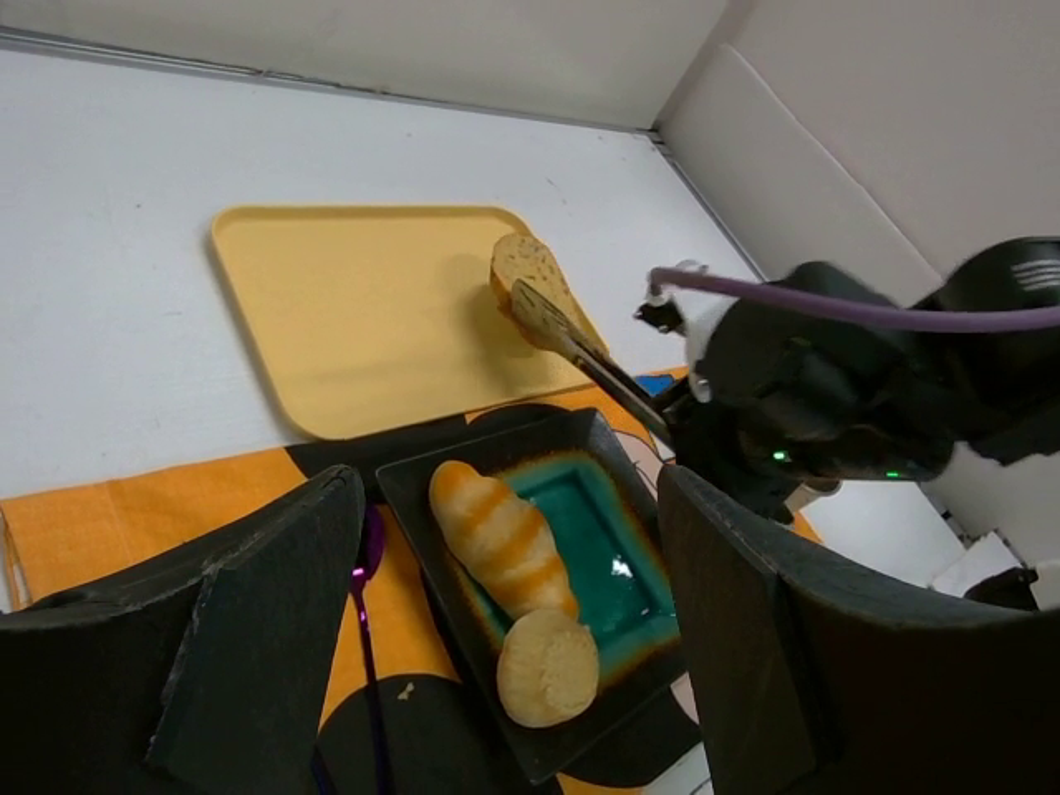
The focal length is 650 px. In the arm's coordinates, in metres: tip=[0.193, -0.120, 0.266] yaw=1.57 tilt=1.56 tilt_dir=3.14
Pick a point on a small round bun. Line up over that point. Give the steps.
Small round bun: pixel (550, 661)
Going straight down, the gripper lands at: (301, 721)
Gap right in the image ≈ 0.116 m
Gap up in the image ≈ 0.030 m
Image right, in the arm's axes = (cos(yaw), sin(yaw)) = (cos(1.57), sin(1.57)) = (0.001, 1.000)
Image up, in the arm's axes = (-sin(yaw), cos(yaw)) = (-1.000, 0.001)
Move = gap right × image right + gap up × image up = 0.116 × (0.001, 1.000) + 0.030 × (-1.000, 0.001) = (-0.030, 0.116) m
Target = tip + move = (0.193, -0.120) + (-0.030, 0.116) = (0.163, -0.004) m
Length of the move = √((-0.030)² + 0.116²) = 0.120 m
Lined up before moving (within 0.02 m)? 0.120 ≥ 0.02, so no
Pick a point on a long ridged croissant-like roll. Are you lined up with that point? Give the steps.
Long ridged croissant-like roll: pixel (502, 539)
Going straight down, the gripper lands at: (301, 721)
Gap right in the image ≈ 0.092 m
Gap up in the image ≈ 0.105 m
Image right, in the arm's axes = (cos(yaw), sin(yaw)) = (cos(1.57), sin(1.57)) = (0.001, 1.000)
Image up, in the arm's axes = (-sin(yaw), cos(yaw)) = (-1.000, 0.001)
Move = gap right × image right + gap up × image up = 0.092 × (0.001, 1.000) + 0.105 × (-1.000, 0.001) = (-0.105, 0.092) m
Target = tip + move = (0.193, -0.120) + (-0.105, 0.092) = (0.088, -0.028) m
Length of the move = √((-0.105)² + 0.092²) = 0.140 m
Lined up (within 0.02 m)? 0.140 ≥ 0.02, so no
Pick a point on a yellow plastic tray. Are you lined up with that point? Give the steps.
Yellow plastic tray: pixel (376, 327)
Going straight down, the gripper lands at: (301, 721)
Gap right in the image ≈ -0.003 m
Gap up in the image ≈ 0.285 m
Image right, in the arm's axes = (cos(yaw), sin(yaw)) = (cos(1.57), sin(1.57)) = (0.001, 1.000)
Image up, in the arm's axes = (-sin(yaw), cos(yaw)) = (-1.000, 0.001)
Move = gap right × image right + gap up × image up = -0.003 × (0.001, 1.000) + 0.285 × (-1.000, 0.001) = (-0.285, -0.003) m
Target = tip + move = (0.193, -0.120) + (-0.285, -0.003) = (-0.092, -0.123) m
Length of the move = √((-0.285)² + (-0.003)²) = 0.285 m
Lined up (within 0.02 m)? 0.285 ≥ 0.02, so no
